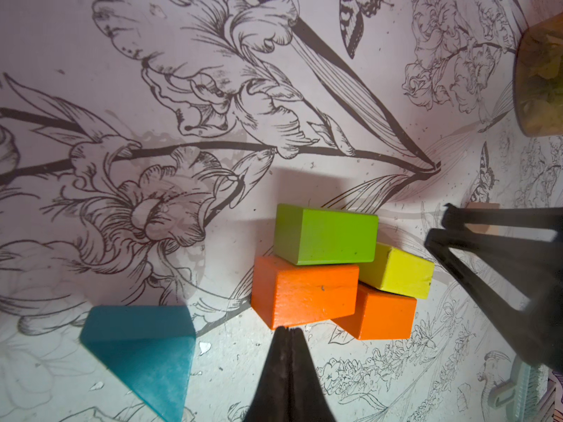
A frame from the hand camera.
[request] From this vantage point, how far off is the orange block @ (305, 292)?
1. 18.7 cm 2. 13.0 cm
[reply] 2. 13.0 cm
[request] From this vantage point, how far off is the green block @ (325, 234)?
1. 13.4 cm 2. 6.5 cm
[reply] 1. 13.4 cm
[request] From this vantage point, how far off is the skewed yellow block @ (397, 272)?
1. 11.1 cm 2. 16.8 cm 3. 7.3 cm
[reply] 2. 16.8 cm
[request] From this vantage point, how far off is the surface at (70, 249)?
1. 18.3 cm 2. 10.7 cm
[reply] 2. 10.7 cm
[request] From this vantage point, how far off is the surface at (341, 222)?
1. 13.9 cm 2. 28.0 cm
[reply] 1. 13.9 cm
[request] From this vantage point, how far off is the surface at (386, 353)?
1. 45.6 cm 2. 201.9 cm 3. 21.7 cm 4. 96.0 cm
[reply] 3. 21.7 cm
